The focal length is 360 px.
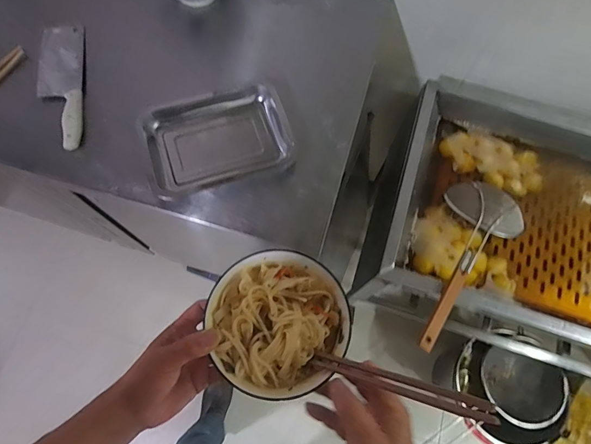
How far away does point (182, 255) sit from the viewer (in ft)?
5.318

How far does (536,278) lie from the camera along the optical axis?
0.789 m

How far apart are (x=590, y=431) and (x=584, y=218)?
0.870 meters

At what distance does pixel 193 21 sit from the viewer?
83.1cm

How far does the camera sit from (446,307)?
2.190 ft

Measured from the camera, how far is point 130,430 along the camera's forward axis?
13.57 inches

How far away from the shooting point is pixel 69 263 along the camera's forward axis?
146.4 centimetres

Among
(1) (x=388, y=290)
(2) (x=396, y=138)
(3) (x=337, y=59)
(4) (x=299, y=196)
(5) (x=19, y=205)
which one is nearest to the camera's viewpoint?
(4) (x=299, y=196)

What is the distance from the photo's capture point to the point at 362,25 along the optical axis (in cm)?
83.6

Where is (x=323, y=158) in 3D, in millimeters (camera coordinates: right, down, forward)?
(50, -113, 656)

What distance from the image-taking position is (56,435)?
1.053 feet

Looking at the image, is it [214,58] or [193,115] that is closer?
[193,115]

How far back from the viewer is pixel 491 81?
0.918 metres

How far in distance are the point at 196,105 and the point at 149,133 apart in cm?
10.1

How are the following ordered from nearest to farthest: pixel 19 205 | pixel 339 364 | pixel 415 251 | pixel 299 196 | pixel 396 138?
pixel 339 364 < pixel 299 196 < pixel 415 251 < pixel 396 138 < pixel 19 205

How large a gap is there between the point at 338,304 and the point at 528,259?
2.025 feet

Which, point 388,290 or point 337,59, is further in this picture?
point 388,290

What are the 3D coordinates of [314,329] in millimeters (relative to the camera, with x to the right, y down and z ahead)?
(19, 110, 372)

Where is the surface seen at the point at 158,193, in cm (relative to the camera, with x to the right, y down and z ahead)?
(-23.2, -4.8, 61.1)

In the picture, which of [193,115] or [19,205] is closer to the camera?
[193,115]

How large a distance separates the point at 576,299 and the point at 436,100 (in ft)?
1.730

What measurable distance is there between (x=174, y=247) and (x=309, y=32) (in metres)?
1.081

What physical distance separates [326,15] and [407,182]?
41.4 centimetres
